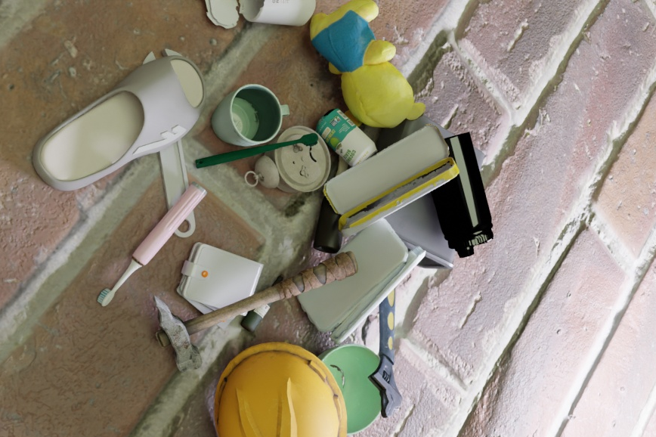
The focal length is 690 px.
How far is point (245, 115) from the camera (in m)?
1.00
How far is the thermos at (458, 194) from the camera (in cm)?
115.0
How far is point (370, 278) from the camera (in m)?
1.08
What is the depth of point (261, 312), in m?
1.10
